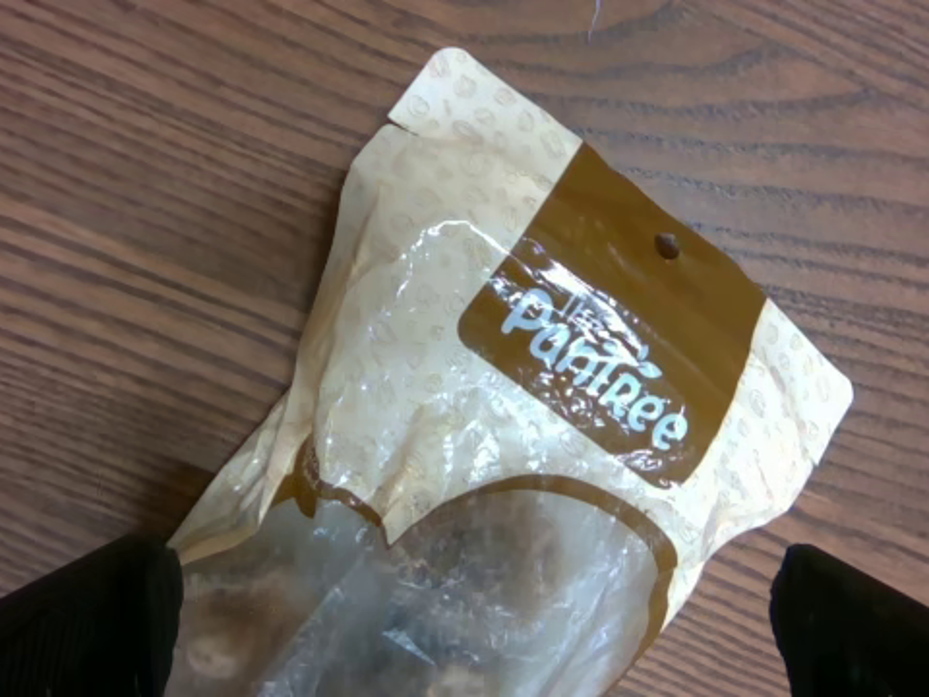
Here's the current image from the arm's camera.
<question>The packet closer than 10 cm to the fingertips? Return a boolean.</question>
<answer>true</answer>
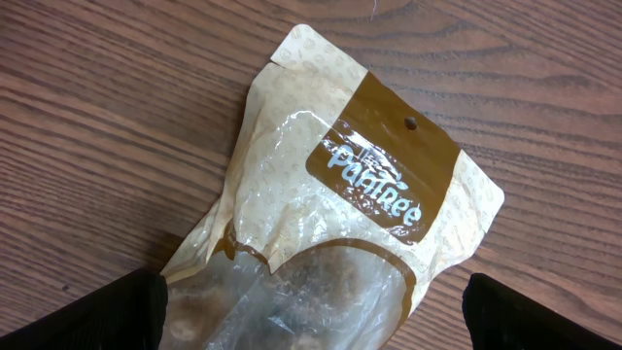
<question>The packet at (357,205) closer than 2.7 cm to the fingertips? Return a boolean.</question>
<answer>false</answer>
